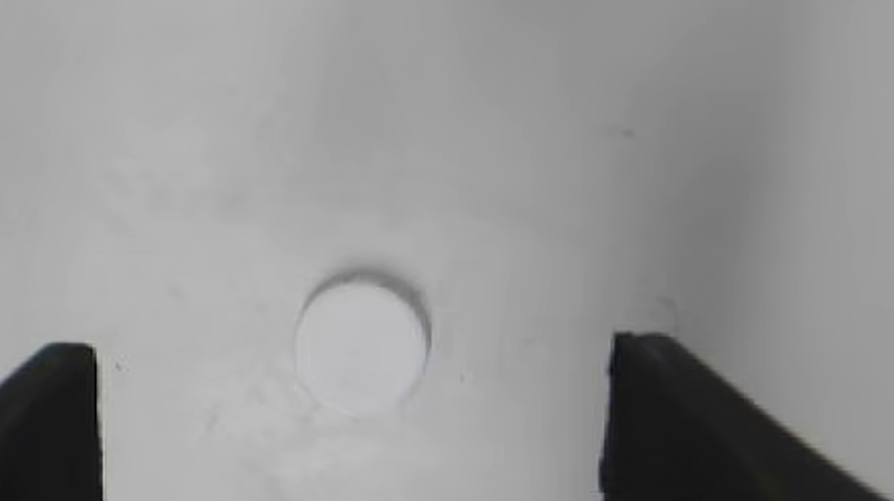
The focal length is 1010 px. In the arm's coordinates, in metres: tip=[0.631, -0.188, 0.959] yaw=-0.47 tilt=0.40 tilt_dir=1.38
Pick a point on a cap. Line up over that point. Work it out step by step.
Cap: pixel (350, 387)
Going straight down, the gripper lands at: (413, 263)
Offset right in the picture ~ -0.019 m
Offset up in the picture ~ -0.036 m
Picture right, in the arm's axes = (cos(yaw), sin(yaw)) = (cos(-0.47), sin(-0.47)) = (0.892, -0.453)
Picture up, in the arm's axes = (-sin(yaw), cos(yaw)) = (0.453, 0.892)
Move = offset right * picture right + offset up * picture up = -0.019 * (0.892, -0.453) + (-0.036) * (0.453, 0.892) = (-0.033, -0.024) m
Goal = tip + move = (0.631, -0.188) + (-0.033, -0.024) = (0.598, -0.212) m
Distance to move = sqrt((-0.033)**2 + (-0.024)**2) = 0.041 m
Lined up to begin with (within 0.02 m)? 0.041 >= 0.02, so no
